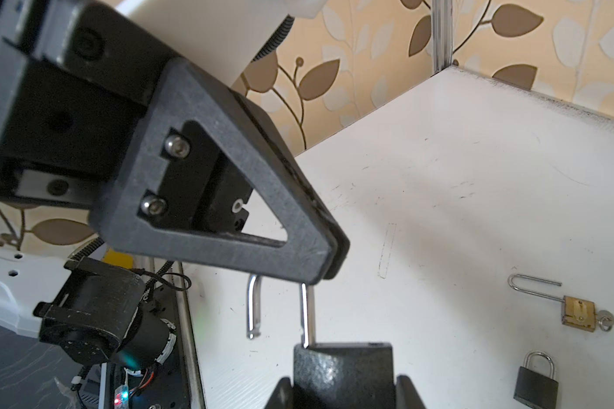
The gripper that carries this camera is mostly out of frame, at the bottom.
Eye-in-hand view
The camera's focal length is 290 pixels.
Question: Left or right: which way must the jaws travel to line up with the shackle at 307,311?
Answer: left

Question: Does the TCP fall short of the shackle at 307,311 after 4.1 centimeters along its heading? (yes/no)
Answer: no

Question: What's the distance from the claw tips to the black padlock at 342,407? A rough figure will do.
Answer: 1 centimeter

